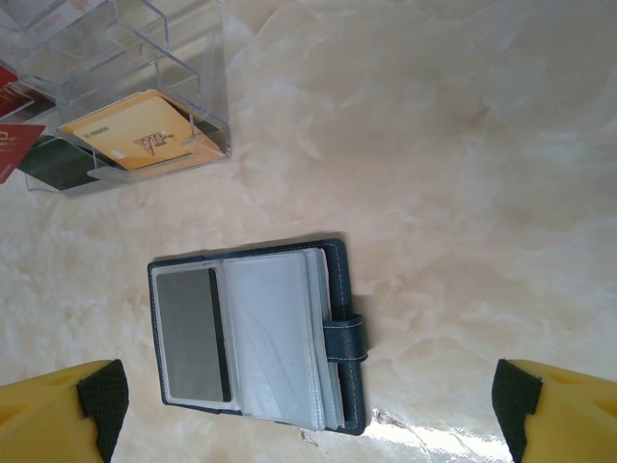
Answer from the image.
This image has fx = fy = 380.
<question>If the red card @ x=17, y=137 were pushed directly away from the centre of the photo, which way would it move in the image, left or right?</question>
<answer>Left.</answer>
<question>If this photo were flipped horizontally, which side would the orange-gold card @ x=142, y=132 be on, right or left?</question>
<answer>Right.</answer>
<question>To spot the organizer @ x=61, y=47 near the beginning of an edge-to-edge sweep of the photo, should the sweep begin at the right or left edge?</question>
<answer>Left.</answer>
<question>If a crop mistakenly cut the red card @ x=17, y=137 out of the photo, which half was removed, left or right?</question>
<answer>Left.</answer>
